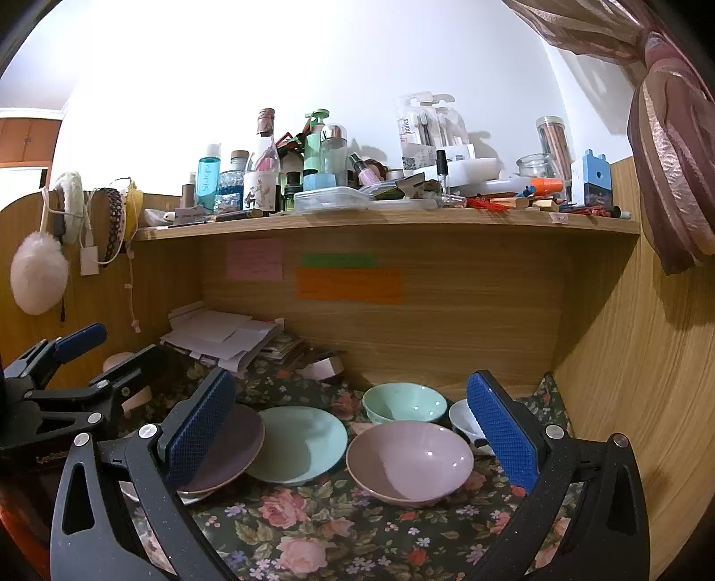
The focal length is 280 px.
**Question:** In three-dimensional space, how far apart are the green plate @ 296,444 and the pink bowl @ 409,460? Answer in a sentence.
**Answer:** They're about 17.5 centimetres apart.

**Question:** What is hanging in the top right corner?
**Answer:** A shiny gathered curtain

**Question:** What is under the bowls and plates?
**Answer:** A dark floral cloth

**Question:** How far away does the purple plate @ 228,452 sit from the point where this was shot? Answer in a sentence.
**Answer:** The purple plate @ 228,452 sits about 33.3 centimetres away.

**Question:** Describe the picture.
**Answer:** Black gripper jaws with blue pads reach toward colourful bowls and plates on a dark floral cloth, beneath a wooden shelf crowded with bottles and other small items.

